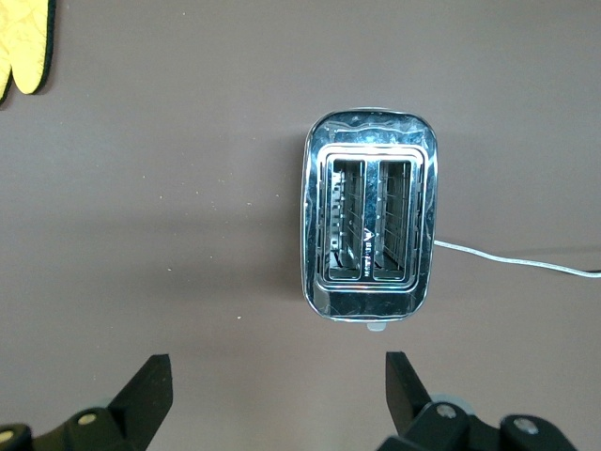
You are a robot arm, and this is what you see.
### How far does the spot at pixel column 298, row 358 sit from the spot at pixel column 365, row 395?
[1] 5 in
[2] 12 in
[1]

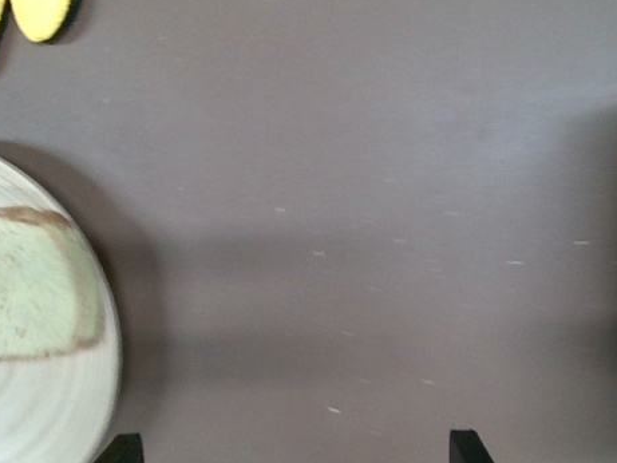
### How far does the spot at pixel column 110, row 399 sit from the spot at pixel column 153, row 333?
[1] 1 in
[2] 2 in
[2]

